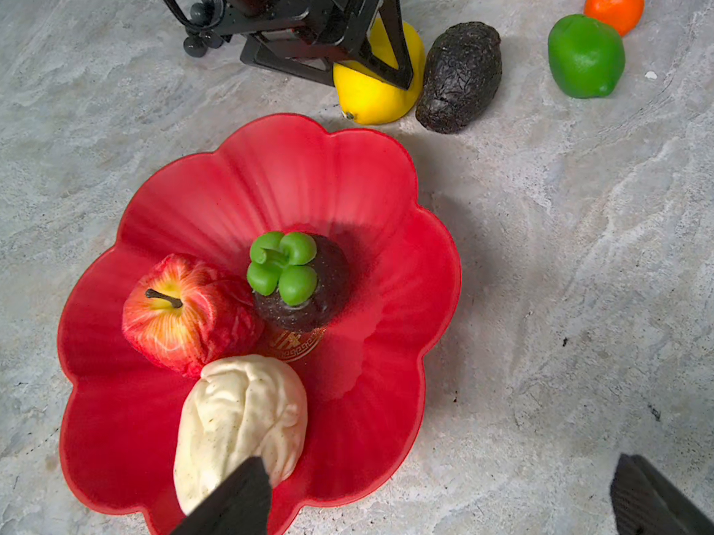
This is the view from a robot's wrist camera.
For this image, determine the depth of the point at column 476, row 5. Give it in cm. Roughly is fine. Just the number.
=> 36
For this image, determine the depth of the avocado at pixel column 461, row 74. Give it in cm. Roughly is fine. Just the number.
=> 28
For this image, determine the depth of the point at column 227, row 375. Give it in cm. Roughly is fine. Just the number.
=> 24
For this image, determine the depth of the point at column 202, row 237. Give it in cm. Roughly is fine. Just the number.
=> 34
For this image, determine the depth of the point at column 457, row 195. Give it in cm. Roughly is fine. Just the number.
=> 30
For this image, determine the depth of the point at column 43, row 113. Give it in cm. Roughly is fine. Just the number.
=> 49
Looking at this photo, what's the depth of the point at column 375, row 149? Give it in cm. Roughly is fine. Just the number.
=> 28
